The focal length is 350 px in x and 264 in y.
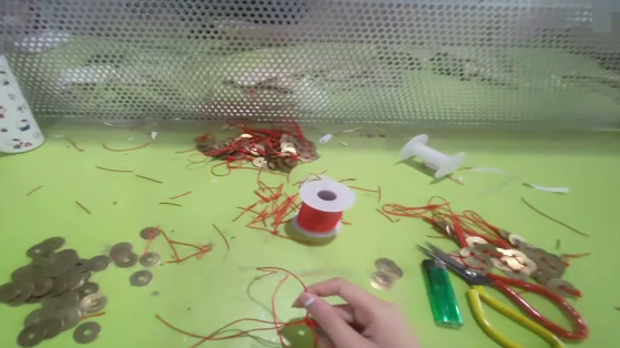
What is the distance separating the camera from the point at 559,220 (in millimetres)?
524

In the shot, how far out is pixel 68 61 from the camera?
660 millimetres

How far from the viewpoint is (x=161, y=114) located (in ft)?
1.995

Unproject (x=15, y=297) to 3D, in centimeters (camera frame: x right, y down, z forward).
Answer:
(-27.8, 15.5, 27.9)

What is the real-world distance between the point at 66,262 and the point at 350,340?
293mm

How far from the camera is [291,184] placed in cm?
49.5

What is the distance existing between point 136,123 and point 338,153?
1.167ft

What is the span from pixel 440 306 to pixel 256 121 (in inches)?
18.07

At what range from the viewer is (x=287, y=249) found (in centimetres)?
39.5

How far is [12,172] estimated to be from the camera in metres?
0.427

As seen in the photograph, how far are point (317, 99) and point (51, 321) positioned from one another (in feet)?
2.167

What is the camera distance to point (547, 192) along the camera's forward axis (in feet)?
1.906

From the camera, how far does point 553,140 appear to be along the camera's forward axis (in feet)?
2.276

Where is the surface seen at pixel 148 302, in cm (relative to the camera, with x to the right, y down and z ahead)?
(-15.5, 16.4, 30.5)

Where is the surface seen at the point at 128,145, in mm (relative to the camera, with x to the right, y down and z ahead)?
(-291, -61, 519)

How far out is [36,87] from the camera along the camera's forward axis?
23.92 inches

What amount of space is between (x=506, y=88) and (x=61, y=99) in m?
1.009
